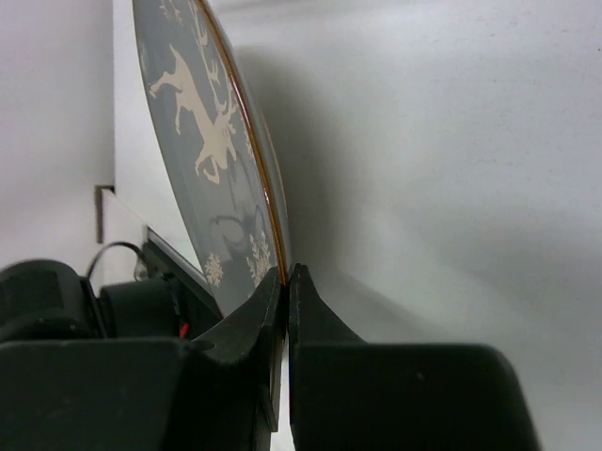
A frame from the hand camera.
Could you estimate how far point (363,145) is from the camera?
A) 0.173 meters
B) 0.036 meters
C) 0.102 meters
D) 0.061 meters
A

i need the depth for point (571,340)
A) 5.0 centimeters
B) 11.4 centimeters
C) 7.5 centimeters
B

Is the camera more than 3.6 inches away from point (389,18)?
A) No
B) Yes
B

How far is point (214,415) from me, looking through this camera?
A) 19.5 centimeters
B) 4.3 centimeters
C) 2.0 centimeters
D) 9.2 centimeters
B

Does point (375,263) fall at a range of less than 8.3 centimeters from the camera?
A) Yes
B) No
B

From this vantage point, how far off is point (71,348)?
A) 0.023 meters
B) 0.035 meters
B

